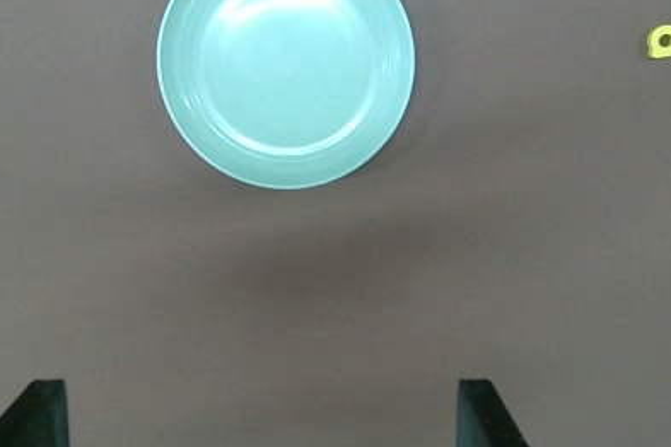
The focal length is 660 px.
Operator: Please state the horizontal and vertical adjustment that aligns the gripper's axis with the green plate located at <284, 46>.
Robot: It's 0.7 cm to the left and 10.7 cm up.
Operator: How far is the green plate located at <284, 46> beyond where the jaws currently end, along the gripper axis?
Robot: Around 37.1 cm to go.
